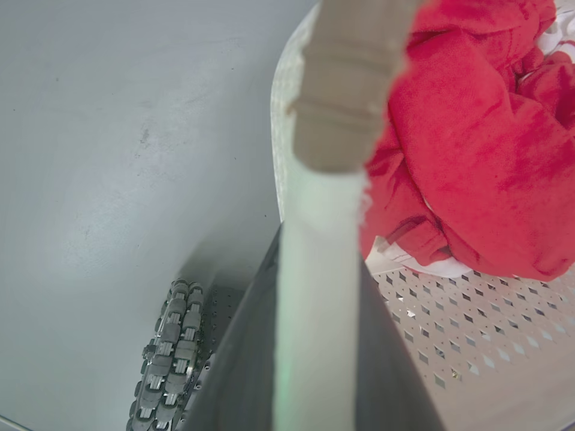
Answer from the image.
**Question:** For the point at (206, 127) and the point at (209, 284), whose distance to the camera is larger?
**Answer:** the point at (209, 284)

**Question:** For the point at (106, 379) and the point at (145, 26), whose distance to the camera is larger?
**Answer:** the point at (106, 379)

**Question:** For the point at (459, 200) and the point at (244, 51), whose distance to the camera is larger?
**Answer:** the point at (244, 51)

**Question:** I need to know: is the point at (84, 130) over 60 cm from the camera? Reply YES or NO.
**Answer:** NO

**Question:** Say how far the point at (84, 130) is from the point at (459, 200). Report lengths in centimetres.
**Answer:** 43.5 cm

